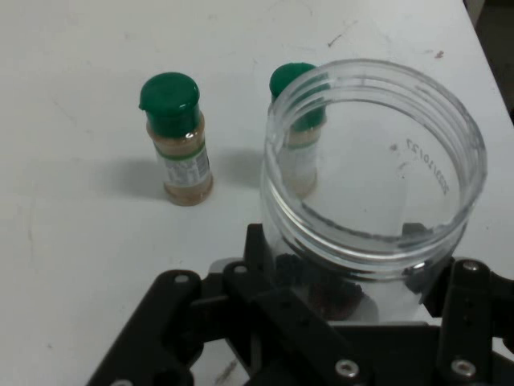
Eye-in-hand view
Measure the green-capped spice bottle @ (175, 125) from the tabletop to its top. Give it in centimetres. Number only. 10.2
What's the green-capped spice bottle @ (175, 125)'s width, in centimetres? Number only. 3.4
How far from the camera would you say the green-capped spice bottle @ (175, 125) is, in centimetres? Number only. 29.9
